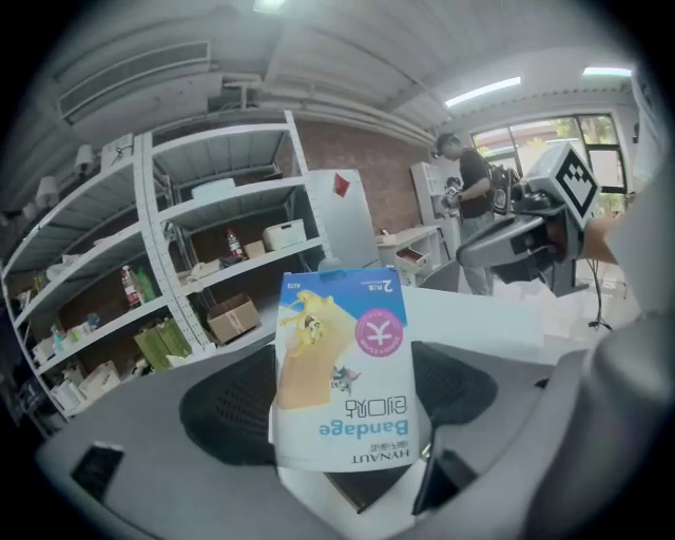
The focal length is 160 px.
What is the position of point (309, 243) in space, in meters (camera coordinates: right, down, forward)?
(-0.192, -0.172, 1.017)

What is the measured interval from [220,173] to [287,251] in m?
1.043

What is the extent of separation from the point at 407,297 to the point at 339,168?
1.950 metres

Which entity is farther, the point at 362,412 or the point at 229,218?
the point at 229,218

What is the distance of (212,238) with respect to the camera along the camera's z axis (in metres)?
1.161

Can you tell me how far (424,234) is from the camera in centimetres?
209.1

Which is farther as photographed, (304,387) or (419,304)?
(419,304)

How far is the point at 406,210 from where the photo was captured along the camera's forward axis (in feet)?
8.694

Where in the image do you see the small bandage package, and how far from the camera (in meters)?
(344, 369), 0.076 meters

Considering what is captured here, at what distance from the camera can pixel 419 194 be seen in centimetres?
277.8

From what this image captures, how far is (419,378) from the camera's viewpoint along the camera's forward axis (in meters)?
0.070

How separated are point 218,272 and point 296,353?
91.4cm

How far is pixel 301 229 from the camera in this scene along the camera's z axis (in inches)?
39.28

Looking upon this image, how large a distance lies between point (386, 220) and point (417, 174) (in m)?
1.321

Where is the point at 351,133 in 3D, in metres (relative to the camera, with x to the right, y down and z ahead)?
(0.184, -1.986, 1.899)

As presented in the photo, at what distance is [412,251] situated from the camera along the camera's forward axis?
5.917ft

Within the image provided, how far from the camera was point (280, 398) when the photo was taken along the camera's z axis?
0.235 ft
